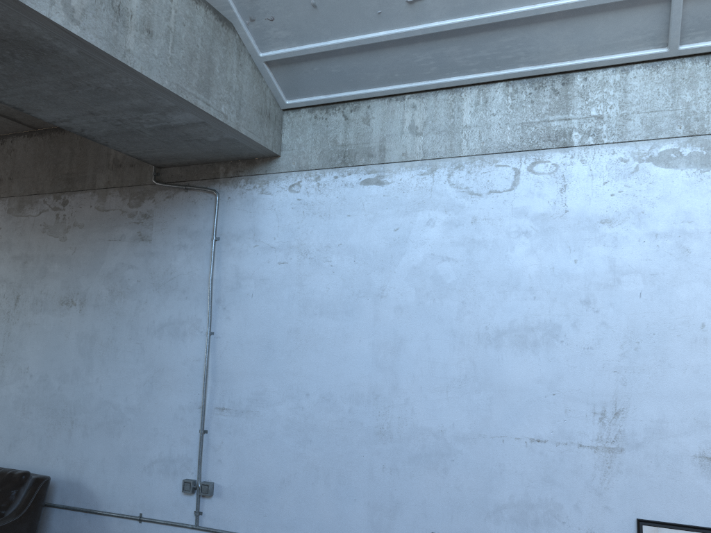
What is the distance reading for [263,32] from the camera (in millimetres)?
3963

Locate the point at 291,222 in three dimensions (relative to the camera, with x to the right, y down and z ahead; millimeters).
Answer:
(-454, -312, 4356)

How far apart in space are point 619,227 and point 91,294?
13.0 feet

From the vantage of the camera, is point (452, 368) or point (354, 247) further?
point (354, 247)

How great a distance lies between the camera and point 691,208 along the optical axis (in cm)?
339

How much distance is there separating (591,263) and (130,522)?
3711 millimetres

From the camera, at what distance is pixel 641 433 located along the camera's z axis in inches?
131

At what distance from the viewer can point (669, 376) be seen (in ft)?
10.9

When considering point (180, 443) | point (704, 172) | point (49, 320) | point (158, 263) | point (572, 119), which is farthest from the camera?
point (49, 320)

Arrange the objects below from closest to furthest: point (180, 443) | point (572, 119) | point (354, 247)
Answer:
point (572, 119) < point (354, 247) < point (180, 443)

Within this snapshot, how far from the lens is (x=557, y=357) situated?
11.7ft

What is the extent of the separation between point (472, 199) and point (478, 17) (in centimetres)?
107

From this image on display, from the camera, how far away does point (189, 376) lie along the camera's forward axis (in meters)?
4.51

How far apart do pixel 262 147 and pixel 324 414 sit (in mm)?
1869

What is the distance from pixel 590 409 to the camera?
345 centimetres

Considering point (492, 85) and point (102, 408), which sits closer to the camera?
point (492, 85)

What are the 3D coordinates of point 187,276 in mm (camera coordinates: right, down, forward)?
(-1263, 76, 4639)

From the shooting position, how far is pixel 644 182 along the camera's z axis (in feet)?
11.5

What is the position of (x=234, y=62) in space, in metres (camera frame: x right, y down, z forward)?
(-0.77, -1.30, 3.93)

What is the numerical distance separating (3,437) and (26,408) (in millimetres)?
346

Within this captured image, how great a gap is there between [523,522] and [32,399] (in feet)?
13.0

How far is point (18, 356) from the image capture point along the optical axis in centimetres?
521

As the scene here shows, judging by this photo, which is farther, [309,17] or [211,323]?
[211,323]
